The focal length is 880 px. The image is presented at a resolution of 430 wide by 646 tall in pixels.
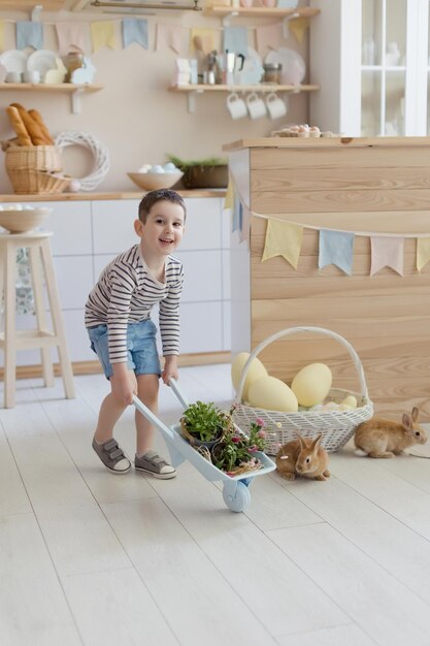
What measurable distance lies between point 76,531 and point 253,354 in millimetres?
748

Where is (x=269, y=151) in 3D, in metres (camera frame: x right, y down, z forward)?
(0.17, -0.54, 2.75)

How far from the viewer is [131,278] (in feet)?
7.61

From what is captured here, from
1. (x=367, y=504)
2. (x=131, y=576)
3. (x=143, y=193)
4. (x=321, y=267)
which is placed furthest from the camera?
(x=143, y=193)

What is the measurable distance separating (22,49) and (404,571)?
3.25 m

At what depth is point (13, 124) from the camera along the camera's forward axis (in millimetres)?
3971

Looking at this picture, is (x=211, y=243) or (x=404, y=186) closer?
(x=404, y=186)

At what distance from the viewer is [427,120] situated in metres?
4.51

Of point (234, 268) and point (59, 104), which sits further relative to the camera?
point (59, 104)

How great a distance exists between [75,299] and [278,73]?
159 cm

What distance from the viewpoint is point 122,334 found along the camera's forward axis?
2.32m

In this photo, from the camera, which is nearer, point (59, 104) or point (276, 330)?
point (276, 330)

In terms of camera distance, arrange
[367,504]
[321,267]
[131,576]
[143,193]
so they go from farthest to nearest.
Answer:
[143,193] → [321,267] → [367,504] → [131,576]

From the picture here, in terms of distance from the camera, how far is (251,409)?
2.54m

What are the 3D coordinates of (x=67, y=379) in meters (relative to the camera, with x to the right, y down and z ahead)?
(-0.58, 0.22, 3.47)

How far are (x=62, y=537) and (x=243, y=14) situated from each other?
3189 mm

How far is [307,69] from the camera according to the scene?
15.1 ft

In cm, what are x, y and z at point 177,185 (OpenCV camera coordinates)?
(-18, -68, 438)

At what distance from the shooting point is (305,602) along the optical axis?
1670 mm

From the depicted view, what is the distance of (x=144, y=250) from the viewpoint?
2350 mm

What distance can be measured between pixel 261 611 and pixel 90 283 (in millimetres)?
2464

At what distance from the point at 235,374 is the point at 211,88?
197 cm

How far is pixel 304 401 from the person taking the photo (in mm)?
2744
